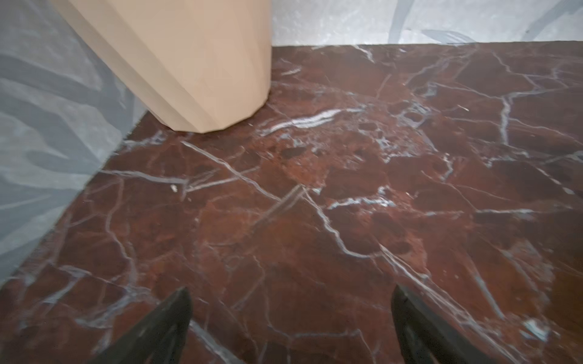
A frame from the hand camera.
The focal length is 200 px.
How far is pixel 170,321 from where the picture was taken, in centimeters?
8.1 centimeters
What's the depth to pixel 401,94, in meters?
0.257 meters
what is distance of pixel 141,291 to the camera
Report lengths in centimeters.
14.9 centimeters
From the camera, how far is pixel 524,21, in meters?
0.317 meters
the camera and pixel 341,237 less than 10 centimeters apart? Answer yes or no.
no
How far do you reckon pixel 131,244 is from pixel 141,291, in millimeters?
41 millimeters
